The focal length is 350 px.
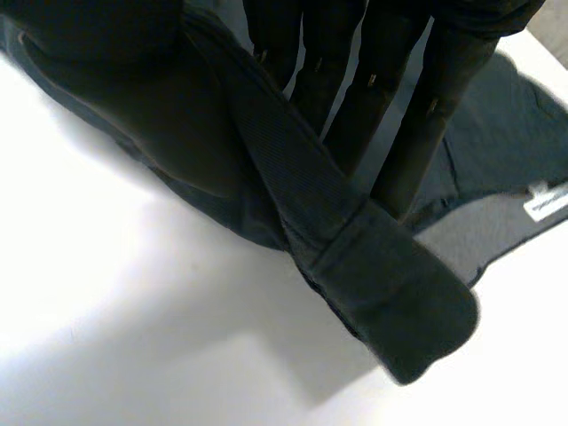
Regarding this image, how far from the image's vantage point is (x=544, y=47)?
0.609 meters

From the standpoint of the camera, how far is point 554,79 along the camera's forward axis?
1.791 ft

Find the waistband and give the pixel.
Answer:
(302, 177)
